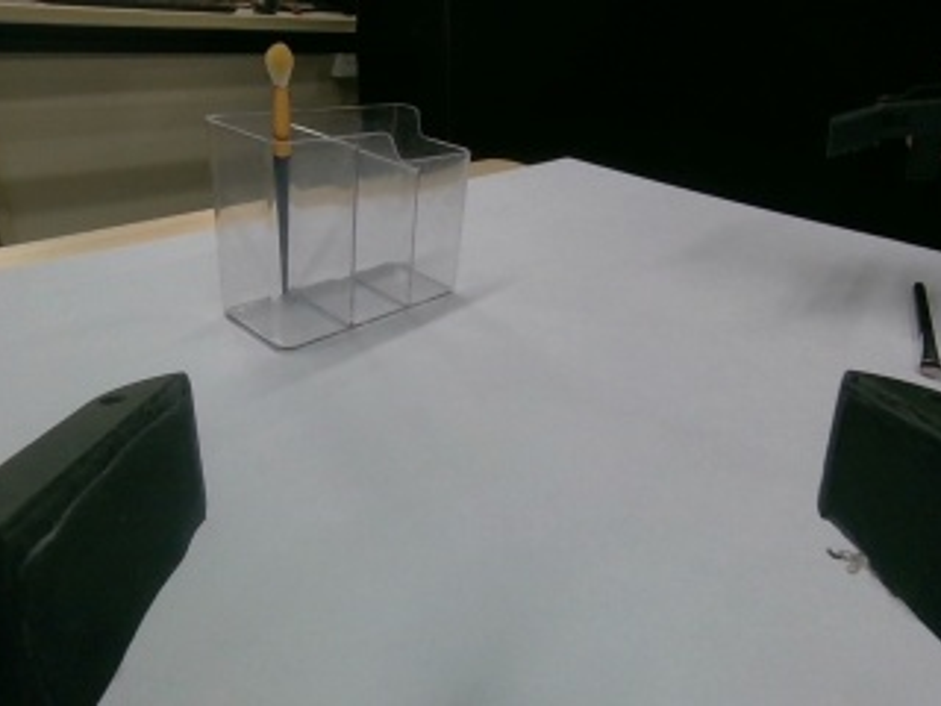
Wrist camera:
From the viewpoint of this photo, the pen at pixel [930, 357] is 36 cm away.
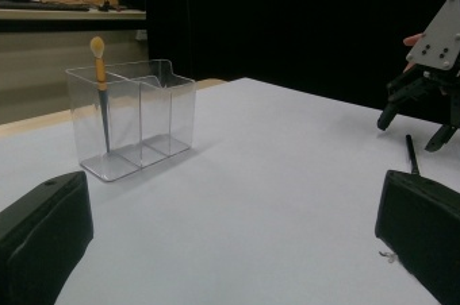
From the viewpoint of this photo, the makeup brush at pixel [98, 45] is 22 cm away.
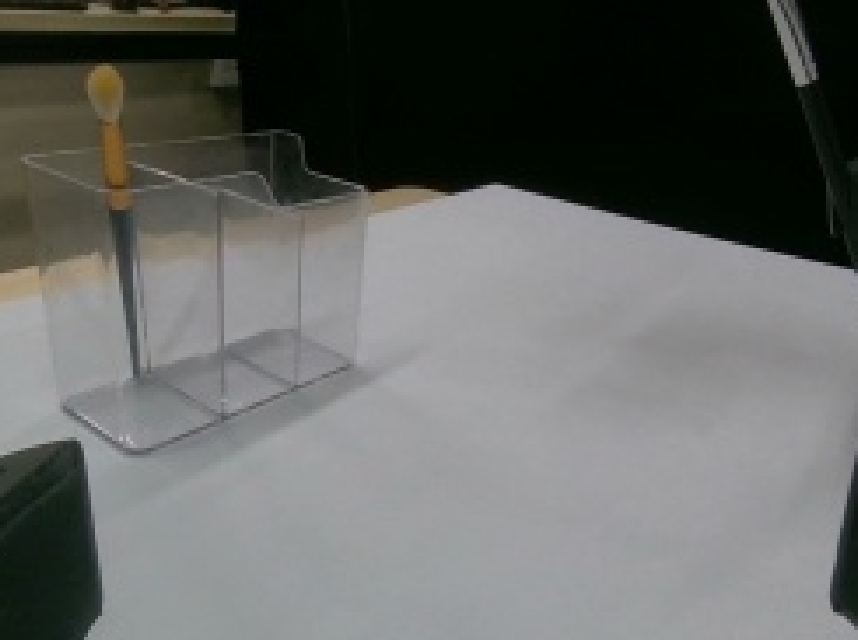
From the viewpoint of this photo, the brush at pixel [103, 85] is 21 cm away.
